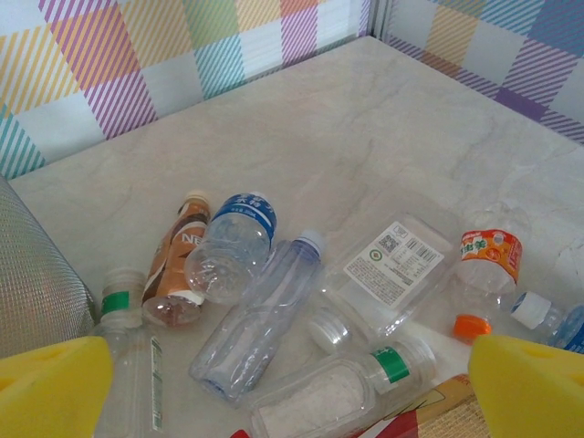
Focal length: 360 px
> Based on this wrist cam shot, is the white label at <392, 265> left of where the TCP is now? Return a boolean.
false
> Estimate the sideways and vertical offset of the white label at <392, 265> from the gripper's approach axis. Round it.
4 in right, 5 in down
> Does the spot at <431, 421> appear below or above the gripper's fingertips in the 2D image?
below
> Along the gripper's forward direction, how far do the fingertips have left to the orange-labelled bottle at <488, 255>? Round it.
approximately 9 in
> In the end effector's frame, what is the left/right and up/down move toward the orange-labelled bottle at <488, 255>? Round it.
8 in right, 4 in down
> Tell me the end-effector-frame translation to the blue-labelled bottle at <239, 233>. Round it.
2 in left, 4 in down, 9 in forward
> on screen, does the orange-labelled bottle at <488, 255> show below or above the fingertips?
above
